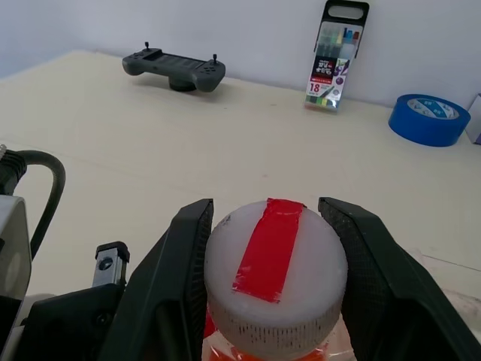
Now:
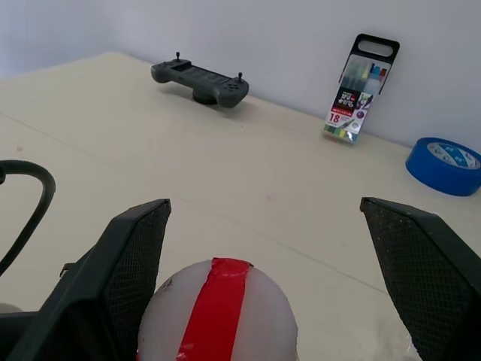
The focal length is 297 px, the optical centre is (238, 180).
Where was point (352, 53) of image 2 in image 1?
[323, 20]
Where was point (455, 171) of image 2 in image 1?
[436, 124]
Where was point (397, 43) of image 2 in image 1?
[367, 4]
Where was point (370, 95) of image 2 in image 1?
[347, 60]
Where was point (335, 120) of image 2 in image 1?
[316, 90]
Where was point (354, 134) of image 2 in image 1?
[336, 101]
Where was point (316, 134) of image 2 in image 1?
[299, 107]
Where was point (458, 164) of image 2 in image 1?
[437, 116]
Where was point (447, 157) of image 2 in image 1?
[426, 111]
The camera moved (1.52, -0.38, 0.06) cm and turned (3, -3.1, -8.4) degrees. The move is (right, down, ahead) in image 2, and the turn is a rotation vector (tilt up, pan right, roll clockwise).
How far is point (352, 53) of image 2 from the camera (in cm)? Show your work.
Same point in image 1: (323, 20)
Lens distortion: small
With the camera's turn undone = (323, 20) rotated by (-3, 3.1, 8.4) degrees = (360, 52)
Disparity in x = 360 − 352 = 8 px, too small to triangulate
Depth ≈ 56.8 cm
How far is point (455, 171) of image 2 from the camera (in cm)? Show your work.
Same point in image 1: (436, 124)
Lens distortion: small
With the camera's turn undone = (436, 124) rotated by (-3, 3.1, 8.4) degrees = (464, 170)
Disparity in x = 464 − 455 = 9 px, too small to triangulate
Depth ≈ 47.6 cm
